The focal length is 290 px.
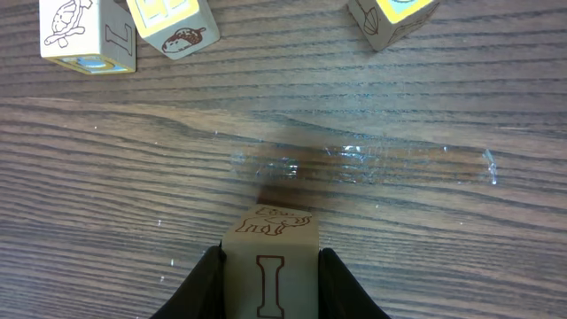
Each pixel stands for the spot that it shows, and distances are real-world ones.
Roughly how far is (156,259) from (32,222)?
0.258ft

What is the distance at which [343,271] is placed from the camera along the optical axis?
76mm

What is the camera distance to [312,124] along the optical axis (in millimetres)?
148

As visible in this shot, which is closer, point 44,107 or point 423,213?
point 423,213

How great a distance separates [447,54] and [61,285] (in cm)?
24.4

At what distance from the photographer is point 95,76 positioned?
162mm

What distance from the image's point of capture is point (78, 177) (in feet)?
0.534

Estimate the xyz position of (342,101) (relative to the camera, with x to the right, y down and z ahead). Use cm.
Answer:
(3.1, -2.9, 14.7)

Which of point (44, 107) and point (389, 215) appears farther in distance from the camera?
point (44, 107)

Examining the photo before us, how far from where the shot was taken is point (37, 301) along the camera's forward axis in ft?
0.541

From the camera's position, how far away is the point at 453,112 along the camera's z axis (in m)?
0.141

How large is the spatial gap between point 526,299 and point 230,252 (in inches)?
5.81

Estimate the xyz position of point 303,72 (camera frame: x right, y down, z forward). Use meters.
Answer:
(0.012, -0.045, 0.149)

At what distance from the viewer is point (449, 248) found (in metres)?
0.140

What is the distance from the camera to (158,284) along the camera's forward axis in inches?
6.18

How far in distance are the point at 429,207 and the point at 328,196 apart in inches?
1.96

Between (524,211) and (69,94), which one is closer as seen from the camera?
(524,211)
